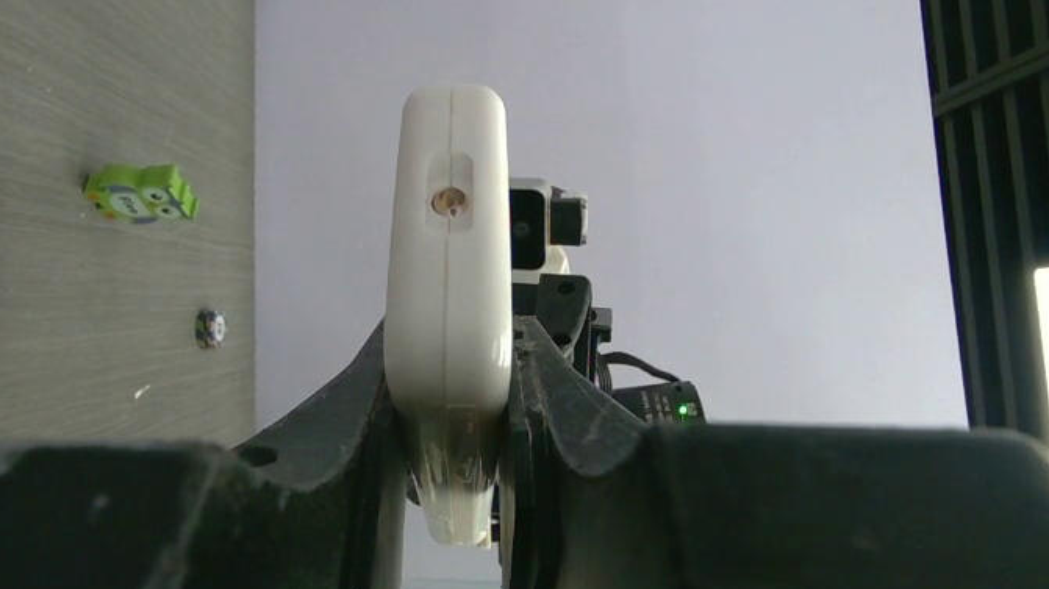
Along whichever side is longest, how long is the green toy?
7.6 cm
